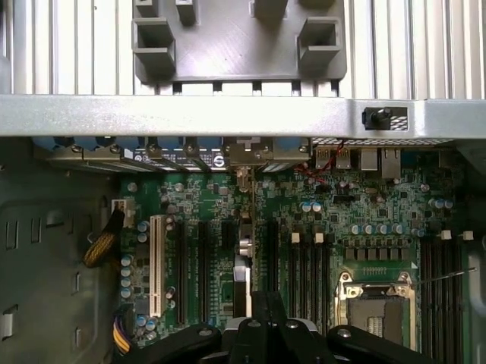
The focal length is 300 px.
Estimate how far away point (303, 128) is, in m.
0.122
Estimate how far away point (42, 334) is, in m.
0.169
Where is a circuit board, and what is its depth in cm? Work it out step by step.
Pixel: (360, 224)
Endpoints: (130, 262), (456, 234)
Apparent size = √((456 - 130)² + (262 - 234)²) = 327 px
Actual size ≈ 29.8 cm
Depth = focal length × actual size / apparent size = 300 × 29.8 / 327 = 27.3 cm
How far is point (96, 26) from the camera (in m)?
0.295
